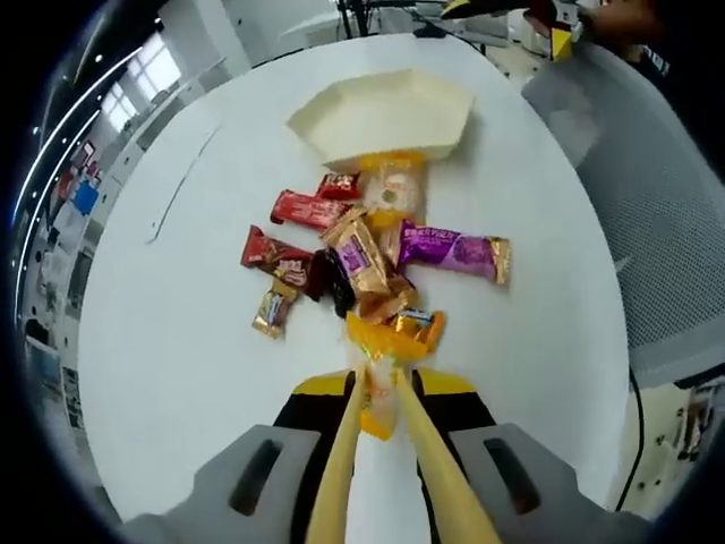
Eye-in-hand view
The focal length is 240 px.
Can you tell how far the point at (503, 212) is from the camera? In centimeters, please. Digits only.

18.0

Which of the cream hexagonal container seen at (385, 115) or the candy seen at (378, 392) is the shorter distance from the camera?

candy

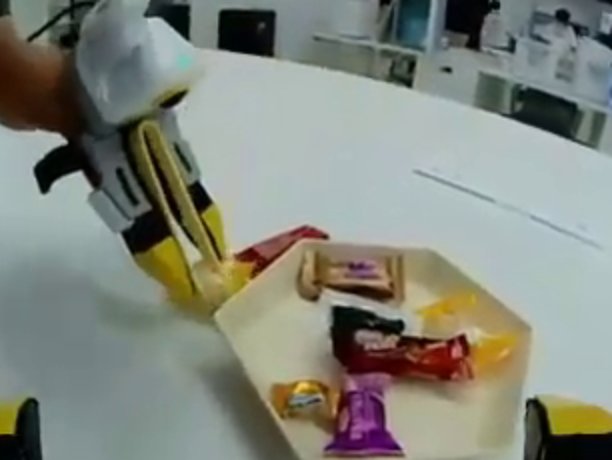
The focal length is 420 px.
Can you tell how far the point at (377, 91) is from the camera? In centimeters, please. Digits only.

108.6

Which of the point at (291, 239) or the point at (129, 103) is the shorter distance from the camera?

point at (129, 103)

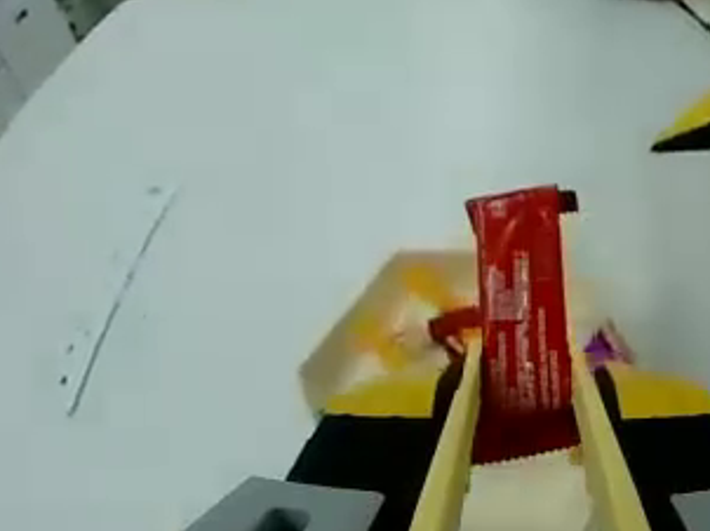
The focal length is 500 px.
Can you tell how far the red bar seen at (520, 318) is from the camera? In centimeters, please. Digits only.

13.9

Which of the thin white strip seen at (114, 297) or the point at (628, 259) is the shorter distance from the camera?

point at (628, 259)

